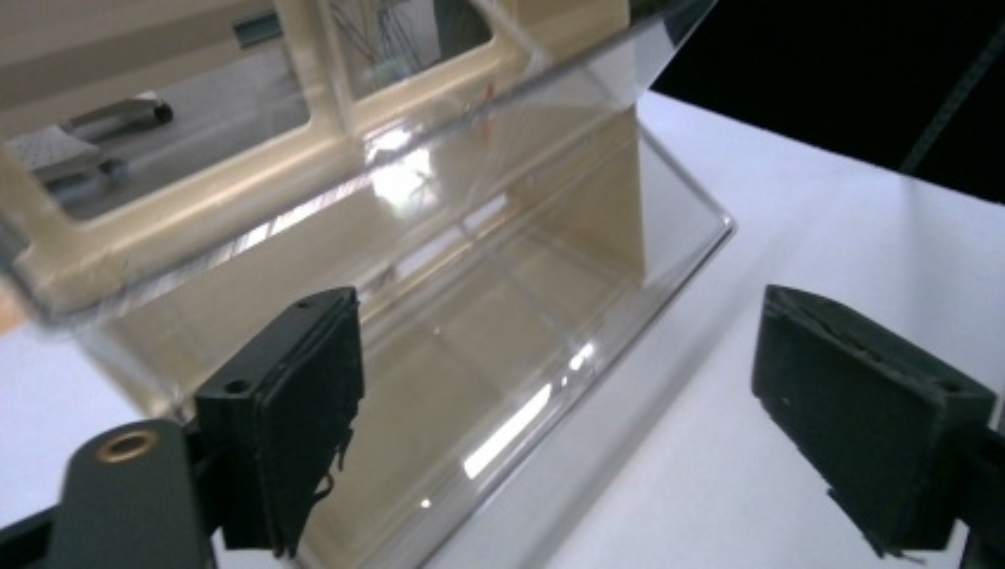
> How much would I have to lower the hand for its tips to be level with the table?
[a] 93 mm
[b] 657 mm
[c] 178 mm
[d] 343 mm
c
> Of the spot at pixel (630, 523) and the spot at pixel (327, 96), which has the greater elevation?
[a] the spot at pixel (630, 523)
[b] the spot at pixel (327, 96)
b
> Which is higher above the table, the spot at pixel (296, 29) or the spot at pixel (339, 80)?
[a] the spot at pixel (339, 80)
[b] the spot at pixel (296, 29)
b
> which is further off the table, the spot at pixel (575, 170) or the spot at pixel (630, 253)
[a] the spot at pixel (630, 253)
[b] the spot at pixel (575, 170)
b
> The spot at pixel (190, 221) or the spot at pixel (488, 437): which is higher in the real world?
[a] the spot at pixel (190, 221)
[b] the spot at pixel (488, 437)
a
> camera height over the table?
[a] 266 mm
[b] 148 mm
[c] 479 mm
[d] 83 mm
a
